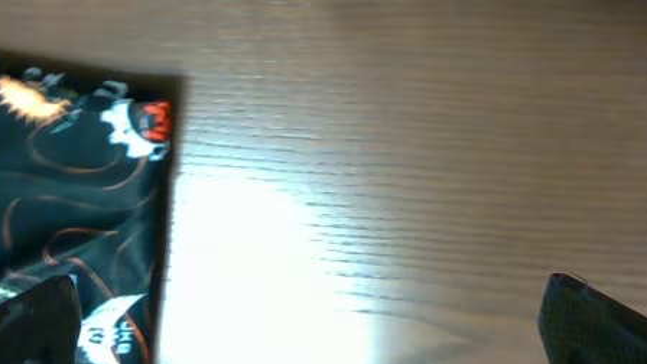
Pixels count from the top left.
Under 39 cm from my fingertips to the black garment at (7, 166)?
Yes.
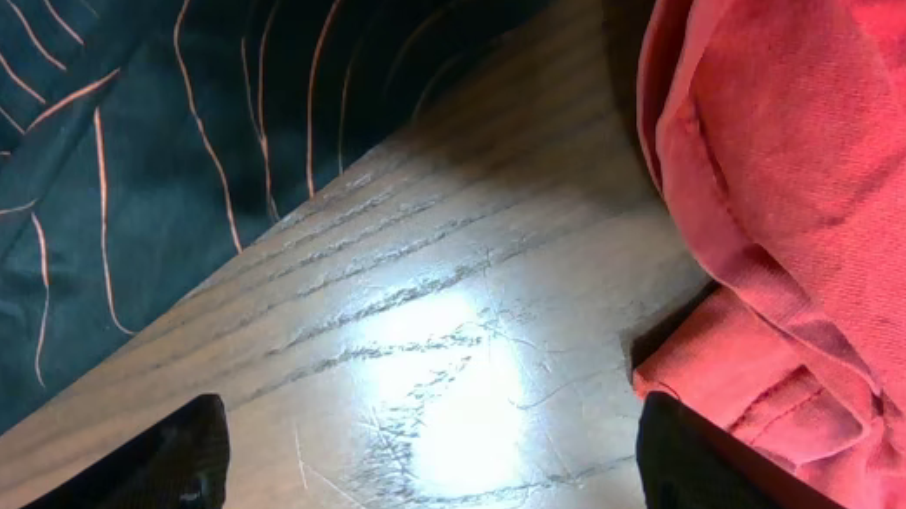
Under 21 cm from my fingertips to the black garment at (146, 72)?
Yes.
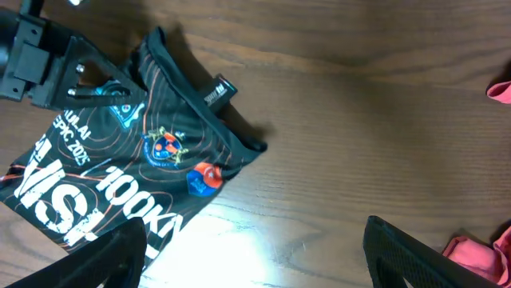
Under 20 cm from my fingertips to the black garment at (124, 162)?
No.
